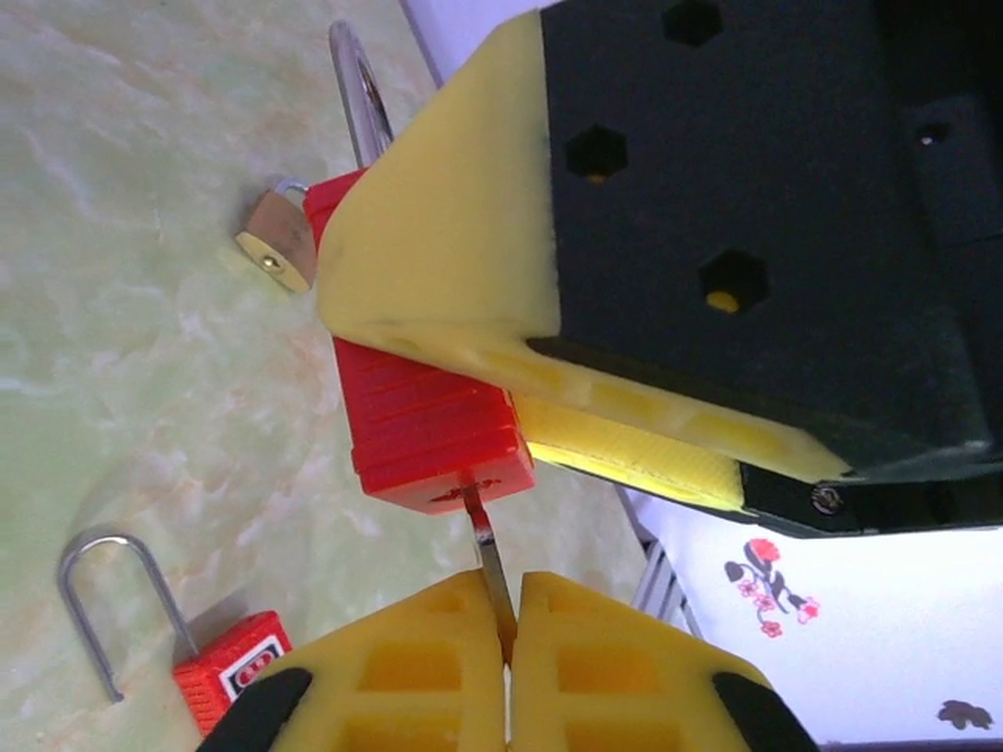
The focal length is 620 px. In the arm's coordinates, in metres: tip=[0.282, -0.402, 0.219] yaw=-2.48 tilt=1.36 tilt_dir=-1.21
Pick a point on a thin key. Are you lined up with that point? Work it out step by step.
Thin key: at (492, 572)
Going straight down, the gripper lands at: (508, 568)
Error right in the image: about -0.013 m
Error up in the image: about -0.007 m
Image right, in the arm's axes = (cos(yaw), sin(yaw)) = (cos(-2.48), sin(-2.48)) = (-0.789, -0.614)
Image up, in the arm's axes = (-sin(yaw), cos(yaw)) = (0.614, -0.789)
Move = error right * image right + error up * image up = -0.013 * (-0.789, -0.614) + (-0.007) * (0.614, -0.789) = (0.006, 0.014) m
Target = tip + move = (0.282, -0.402) + (0.006, 0.014) = (0.288, -0.388) m
Length of the move = sqrt(0.006^2 + 0.014^2) = 0.015 m
Lined up (within 0.02 m)? 0.015 < 0.02, so yes
